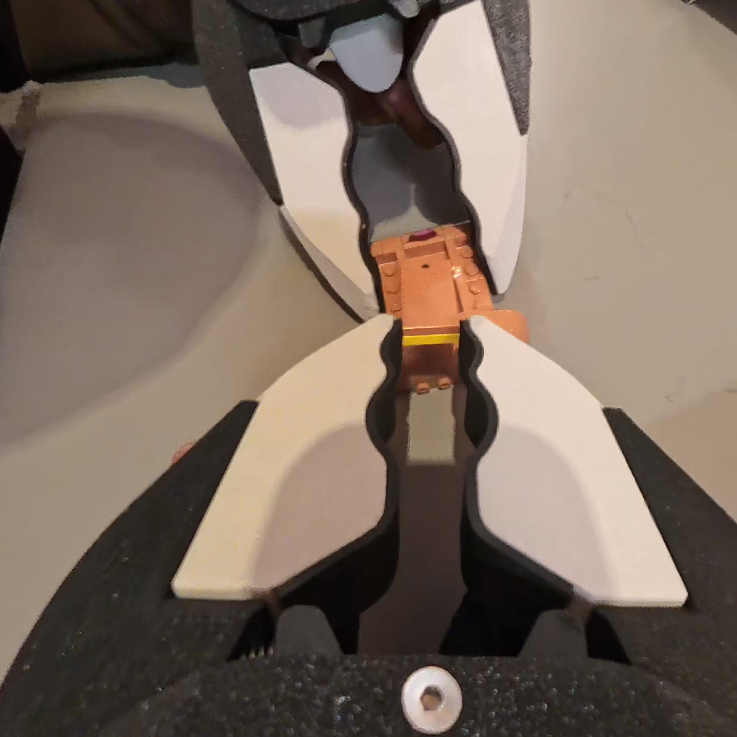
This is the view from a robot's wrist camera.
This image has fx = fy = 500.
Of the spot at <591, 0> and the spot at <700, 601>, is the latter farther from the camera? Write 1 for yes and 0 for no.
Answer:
0
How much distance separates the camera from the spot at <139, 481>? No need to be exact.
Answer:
The spot at <139, 481> sits about 199 mm away.
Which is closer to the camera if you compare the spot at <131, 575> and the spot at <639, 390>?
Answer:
The spot at <131, 575>, by the look of it.
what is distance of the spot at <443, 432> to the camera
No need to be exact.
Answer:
I'd say 176 mm.
